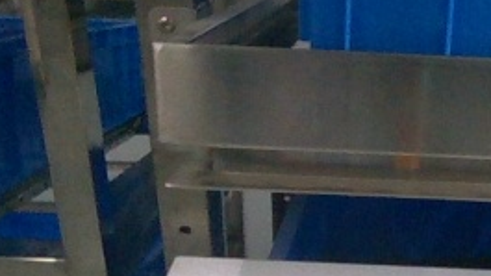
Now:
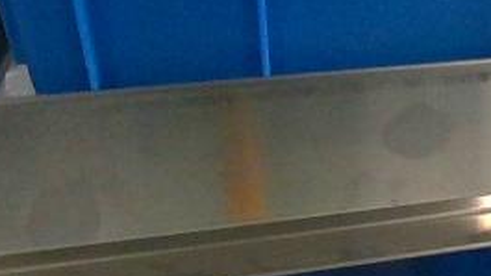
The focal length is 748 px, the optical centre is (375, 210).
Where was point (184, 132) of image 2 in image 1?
[393, 84]
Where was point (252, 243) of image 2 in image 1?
[421, 175]
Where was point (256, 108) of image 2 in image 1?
[439, 74]
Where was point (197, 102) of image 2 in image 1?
[404, 66]
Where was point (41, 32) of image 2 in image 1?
[324, 14]
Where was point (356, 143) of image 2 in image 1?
out of view
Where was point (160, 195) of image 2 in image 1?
[371, 124]
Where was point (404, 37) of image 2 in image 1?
out of view
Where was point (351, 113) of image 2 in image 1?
out of view
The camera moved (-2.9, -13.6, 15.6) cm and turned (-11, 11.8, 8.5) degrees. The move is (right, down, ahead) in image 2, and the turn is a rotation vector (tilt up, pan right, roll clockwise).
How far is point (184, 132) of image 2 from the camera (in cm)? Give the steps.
Match in image 1: (393, 84)
Lens distortion: small
Corrected for the turn = (393, 84) rotated by (11, -11.8, -8.5) degrees = (203, -64)
Parallax in y = -64 - 132 = -196 px
Pixels from centre = -64 - 210 = -274 px
Depth = (focal length * move down - pixels from centre * move ahead) / parallax = (748 * (-13.6) - (-274) * 15.6) / (-196) = (-10172.8 - (-4274.4)) / (-196) = -5898.4 / (-196) = 30.1 cm
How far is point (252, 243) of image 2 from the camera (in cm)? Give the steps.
Match in image 1: (421, 175)
Lens distortion: small
Corrected for the turn = (421, 175) rotated by (11, -11.8, -8.5) degrees = (248, 32)
Parallax in y = 32 - 243 = -211 px
Pixels from centre = 32 - 210 = -178 px
Depth = (focal length * move down - pixels from centre * move ahead) / parallax = (748 * (-13.6) - (-178) * 15.6) / (-211) = (-10172.8 - (-2776.8)) / (-211) = -7396 / (-211) = 35.1 cm
